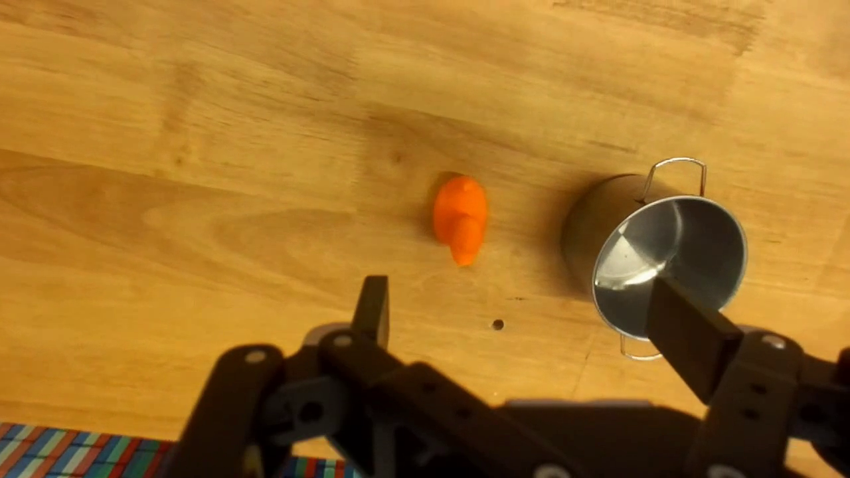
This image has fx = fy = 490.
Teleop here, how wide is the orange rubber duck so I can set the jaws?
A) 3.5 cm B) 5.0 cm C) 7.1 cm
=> A) 3.5 cm
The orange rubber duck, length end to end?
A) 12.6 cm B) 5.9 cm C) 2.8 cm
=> B) 5.9 cm
